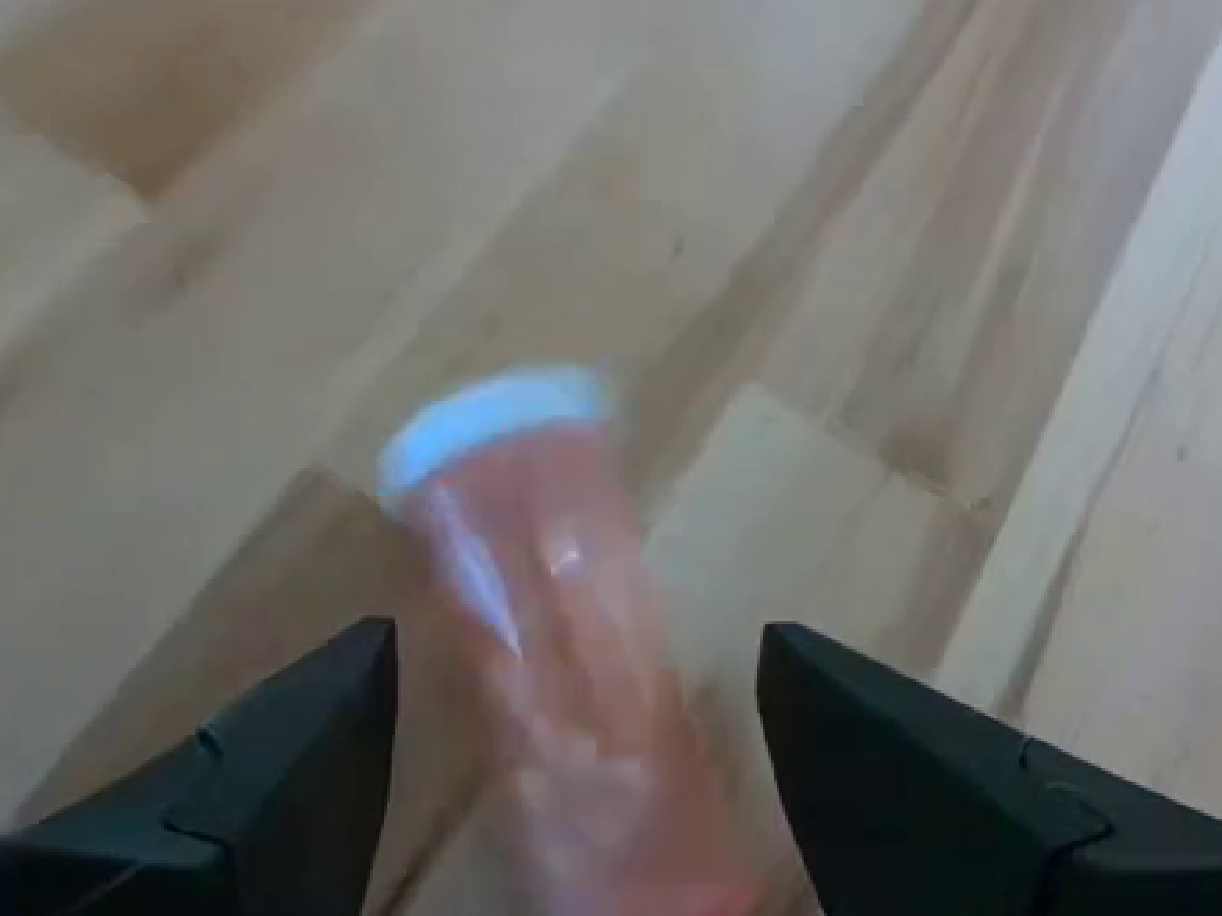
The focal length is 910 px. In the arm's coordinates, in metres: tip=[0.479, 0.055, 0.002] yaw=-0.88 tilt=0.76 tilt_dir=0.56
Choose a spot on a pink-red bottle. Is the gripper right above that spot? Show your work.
Pink-red bottle: pixel (563, 694)
Where the gripper would land: (593, 669)
Offset right in the image ~ -0.004 m
Offset up in the image ~ -0.003 m
Image right, in the arm's axes = (cos(yaw), sin(yaw)) = (cos(-0.88), sin(-0.88)) = (0.637, -0.771)
Image up, in the arm's axes = (-sin(yaw), cos(yaw)) = (0.771, 0.637)
Move = offset right * image right + offset up * image up = -0.004 * (0.637, -0.771) + (-0.003) * (0.771, 0.637) = (-0.005, 0.001) m
Target = tip + move = (0.479, 0.055) + (-0.005, 0.001) = (0.474, 0.056) m
Length of the move = sqrt((-0.005)**2 + 0.001**2) = 0.005 m
Lined up (within 0.02 m)? 0.005 < 0.02, so yes
